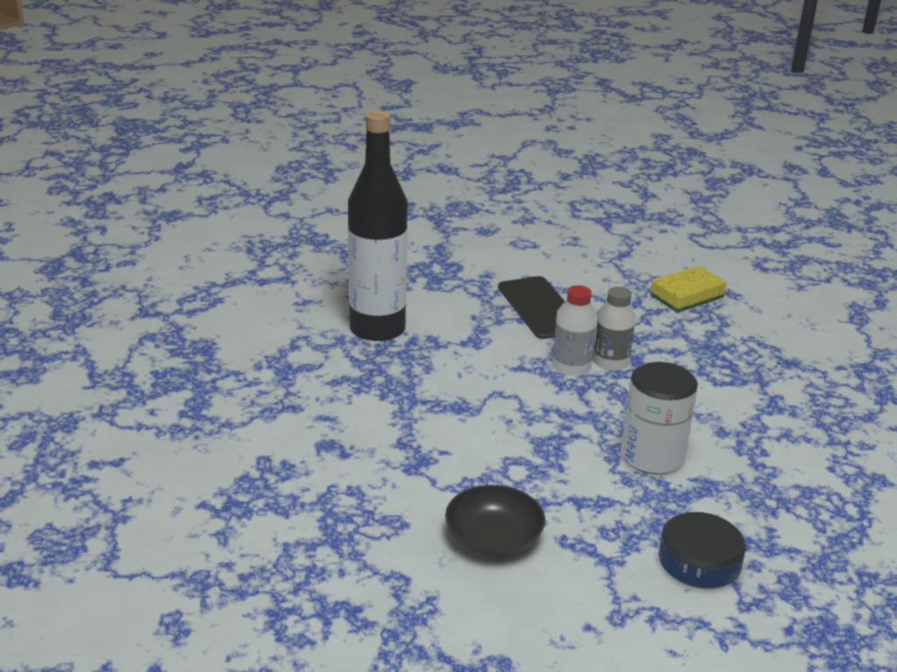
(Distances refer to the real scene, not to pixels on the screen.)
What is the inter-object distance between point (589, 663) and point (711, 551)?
0.180 m

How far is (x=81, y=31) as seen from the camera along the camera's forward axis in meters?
2.617

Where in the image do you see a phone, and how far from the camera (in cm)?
(533, 304), 164.3 cm

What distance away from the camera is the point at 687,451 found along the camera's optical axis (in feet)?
4.529

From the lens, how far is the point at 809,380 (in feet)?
4.977

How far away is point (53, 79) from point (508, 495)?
1.537 m

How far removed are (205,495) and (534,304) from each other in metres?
0.569

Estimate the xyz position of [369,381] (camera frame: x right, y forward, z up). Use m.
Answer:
(-0.099, 1.481, -0.058)

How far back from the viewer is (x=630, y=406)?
132.1 centimetres

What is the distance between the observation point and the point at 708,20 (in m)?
2.837

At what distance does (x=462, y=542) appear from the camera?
1.201m

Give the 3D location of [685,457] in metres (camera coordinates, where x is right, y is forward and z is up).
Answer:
(0.271, 1.352, -0.139)

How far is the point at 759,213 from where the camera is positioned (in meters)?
1.932

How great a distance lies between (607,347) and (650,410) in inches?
8.74

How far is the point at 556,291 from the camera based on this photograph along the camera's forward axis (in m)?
1.674

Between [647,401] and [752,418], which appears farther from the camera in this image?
[752,418]

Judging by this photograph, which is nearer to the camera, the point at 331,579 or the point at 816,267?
the point at 331,579
